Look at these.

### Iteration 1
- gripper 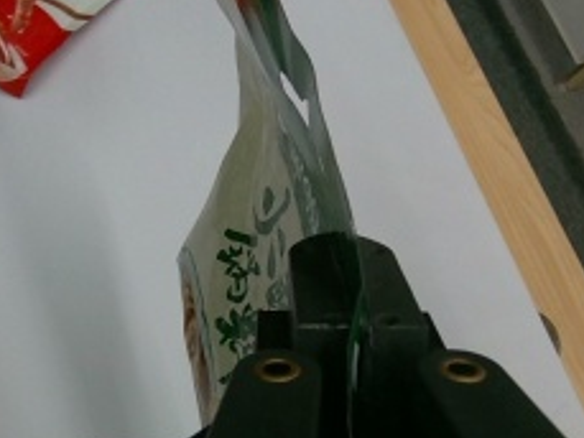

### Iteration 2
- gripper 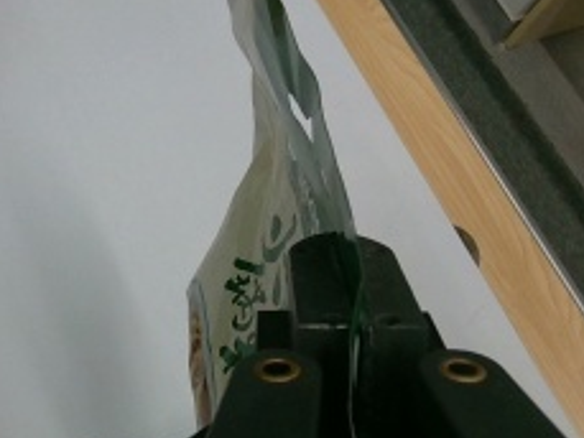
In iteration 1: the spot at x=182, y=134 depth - 399 millimeters
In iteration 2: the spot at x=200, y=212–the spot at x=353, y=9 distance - 285 millimeters
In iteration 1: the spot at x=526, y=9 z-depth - 1510 millimeters
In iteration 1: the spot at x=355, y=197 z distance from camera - 423 millimeters
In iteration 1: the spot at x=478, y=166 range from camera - 498 millimeters
